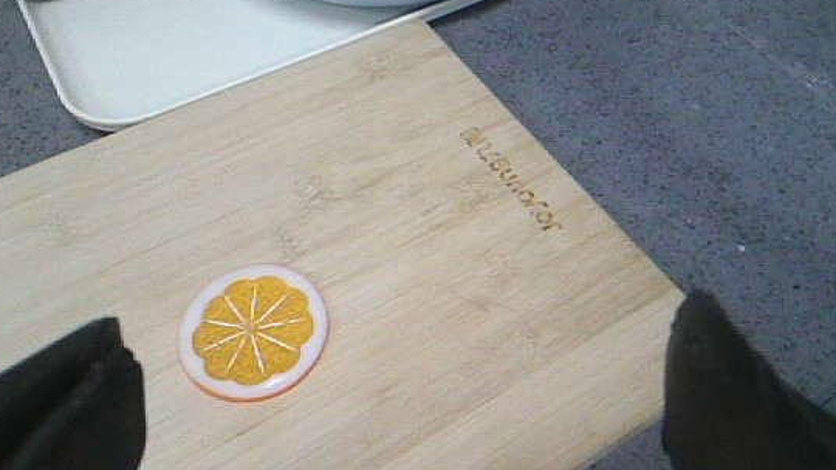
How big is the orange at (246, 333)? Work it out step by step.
Physical size ≈ 5.6 cm
Edges: (181, 333), (325, 333)
Size in the image = 325 - 181 = 144 px
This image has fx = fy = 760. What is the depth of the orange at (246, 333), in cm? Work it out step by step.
Depth = focal length * physical size / size in the image = 760 * 5.6 / 144 = 29.6 cm
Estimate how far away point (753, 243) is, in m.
0.34
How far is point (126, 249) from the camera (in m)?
0.33
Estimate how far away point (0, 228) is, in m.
0.33
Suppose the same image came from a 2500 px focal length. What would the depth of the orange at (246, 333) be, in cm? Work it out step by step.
Depth = focal length * physical size / size in the image = 2500 * 5.6 / 144 = 97.2 cm
